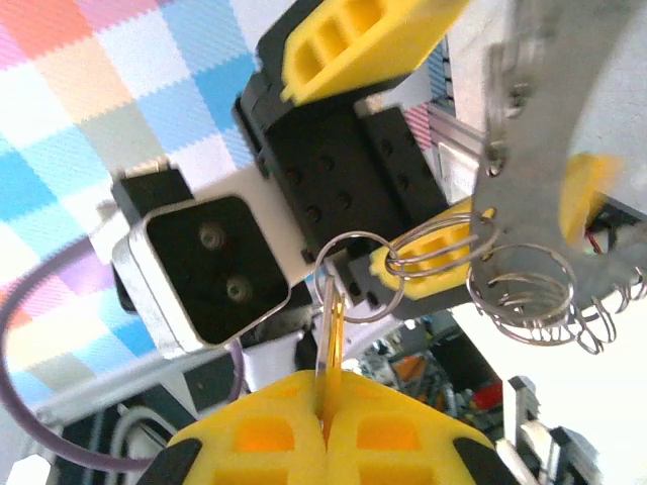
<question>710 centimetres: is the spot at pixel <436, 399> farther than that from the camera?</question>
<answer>No</answer>
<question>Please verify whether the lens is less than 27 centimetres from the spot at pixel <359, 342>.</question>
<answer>No</answer>
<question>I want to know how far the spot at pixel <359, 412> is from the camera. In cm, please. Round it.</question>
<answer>7 centimetres</answer>
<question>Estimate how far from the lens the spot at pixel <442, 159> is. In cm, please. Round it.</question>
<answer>70 centimetres</answer>
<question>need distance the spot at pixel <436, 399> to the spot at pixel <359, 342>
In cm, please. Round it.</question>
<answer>367 centimetres</answer>
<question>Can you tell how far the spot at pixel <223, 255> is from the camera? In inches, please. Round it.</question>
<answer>5 inches</answer>
